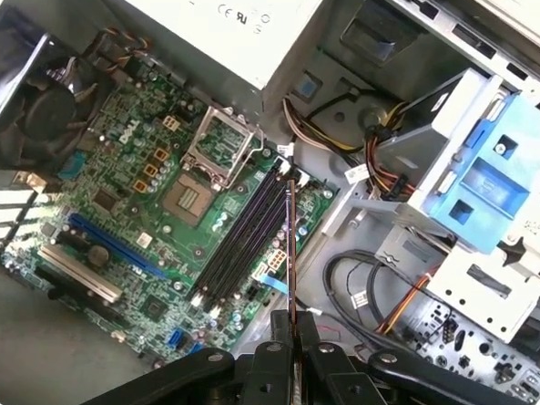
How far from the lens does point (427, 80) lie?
26.7 cm

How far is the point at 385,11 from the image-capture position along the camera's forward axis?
206mm

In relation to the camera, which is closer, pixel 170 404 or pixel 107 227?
pixel 170 404

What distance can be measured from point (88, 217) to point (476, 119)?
337 millimetres

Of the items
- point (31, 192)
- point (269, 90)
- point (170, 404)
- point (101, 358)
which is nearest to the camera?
point (170, 404)

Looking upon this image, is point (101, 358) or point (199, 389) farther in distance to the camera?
point (101, 358)

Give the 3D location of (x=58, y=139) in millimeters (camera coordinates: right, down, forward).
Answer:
(-163, -49, 275)

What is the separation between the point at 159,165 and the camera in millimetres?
349

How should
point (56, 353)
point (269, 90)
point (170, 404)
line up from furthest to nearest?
point (56, 353), point (269, 90), point (170, 404)

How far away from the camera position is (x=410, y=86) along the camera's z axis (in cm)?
29.7

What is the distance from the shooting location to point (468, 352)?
0.29 meters

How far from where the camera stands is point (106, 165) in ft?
1.15

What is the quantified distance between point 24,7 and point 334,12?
198 millimetres

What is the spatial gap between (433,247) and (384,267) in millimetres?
61

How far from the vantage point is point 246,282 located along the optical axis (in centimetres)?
35.3

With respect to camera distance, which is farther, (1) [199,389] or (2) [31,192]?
(2) [31,192]

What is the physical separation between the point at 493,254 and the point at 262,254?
0.20m

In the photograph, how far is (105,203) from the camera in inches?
13.78

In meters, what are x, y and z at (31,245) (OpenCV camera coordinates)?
(-0.238, 0.043, 0.352)

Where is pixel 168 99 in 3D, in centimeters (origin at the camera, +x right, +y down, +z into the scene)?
(-9.9, -9.9, 34.8)

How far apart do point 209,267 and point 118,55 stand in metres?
0.20

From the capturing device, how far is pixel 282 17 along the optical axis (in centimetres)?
20.7

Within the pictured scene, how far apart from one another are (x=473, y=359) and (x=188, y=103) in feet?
1.09
